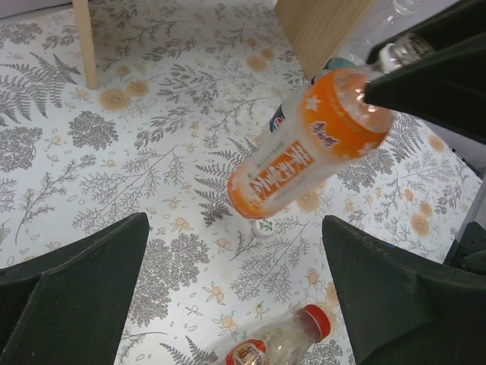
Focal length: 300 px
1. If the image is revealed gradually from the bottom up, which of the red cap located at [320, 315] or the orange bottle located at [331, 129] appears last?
the orange bottle
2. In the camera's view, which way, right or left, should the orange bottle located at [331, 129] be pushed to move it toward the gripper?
left
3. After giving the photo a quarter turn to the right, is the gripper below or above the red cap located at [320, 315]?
above
